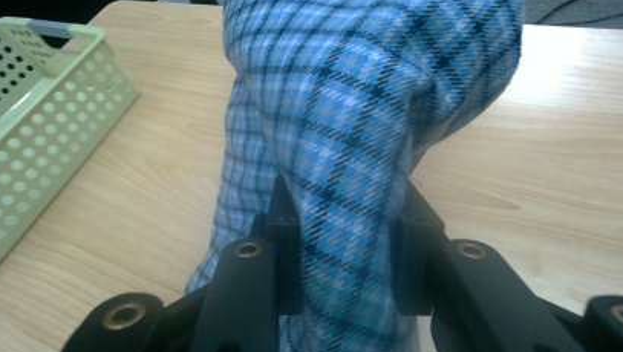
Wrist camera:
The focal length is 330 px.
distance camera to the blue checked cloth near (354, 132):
6.8 centimeters
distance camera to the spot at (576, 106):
28.5 centimeters
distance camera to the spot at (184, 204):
31.4 centimeters
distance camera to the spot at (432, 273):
7.3 centimeters
